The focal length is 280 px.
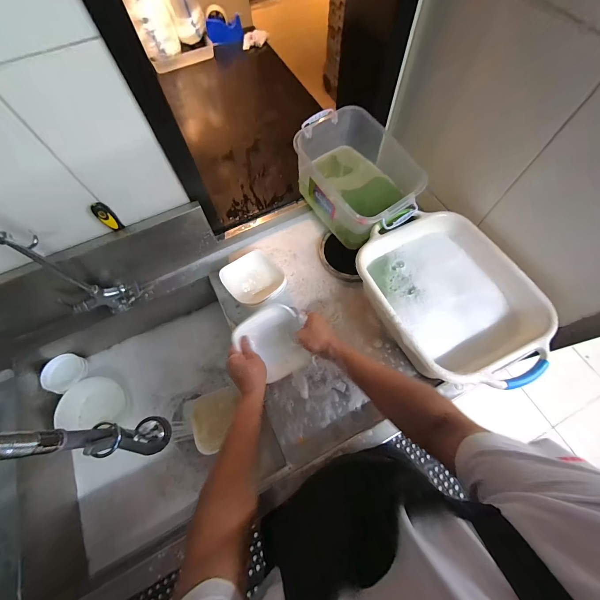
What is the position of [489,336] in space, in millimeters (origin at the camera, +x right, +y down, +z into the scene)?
(465, 89, 685)

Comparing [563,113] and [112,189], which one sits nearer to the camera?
[563,113]

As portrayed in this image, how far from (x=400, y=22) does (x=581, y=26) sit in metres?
0.34

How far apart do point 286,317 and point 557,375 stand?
1912 mm

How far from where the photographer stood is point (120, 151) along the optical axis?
0.57 metres

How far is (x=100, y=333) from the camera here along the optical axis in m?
0.92

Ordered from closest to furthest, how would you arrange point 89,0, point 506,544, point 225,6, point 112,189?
point 506,544, point 89,0, point 112,189, point 225,6

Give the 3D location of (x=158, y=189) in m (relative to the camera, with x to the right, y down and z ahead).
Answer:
(-0.342, -0.267, 0.677)

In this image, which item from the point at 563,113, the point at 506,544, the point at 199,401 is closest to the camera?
the point at 506,544

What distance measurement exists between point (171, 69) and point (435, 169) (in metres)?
1.23

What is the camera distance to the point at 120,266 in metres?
0.78

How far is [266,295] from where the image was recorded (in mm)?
784

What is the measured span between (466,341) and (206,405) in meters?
0.71

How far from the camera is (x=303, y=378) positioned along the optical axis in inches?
25.88

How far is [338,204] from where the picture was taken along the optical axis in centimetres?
71.3

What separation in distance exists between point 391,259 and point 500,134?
0.33 metres

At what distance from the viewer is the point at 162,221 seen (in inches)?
27.95

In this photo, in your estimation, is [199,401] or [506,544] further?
[199,401]

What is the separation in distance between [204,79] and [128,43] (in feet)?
3.68

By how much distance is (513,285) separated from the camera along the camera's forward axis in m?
0.65

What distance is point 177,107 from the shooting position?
133.2 cm

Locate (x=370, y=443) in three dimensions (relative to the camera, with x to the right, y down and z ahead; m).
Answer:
(0.150, 0.304, 0.592)

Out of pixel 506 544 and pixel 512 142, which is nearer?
pixel 506 544
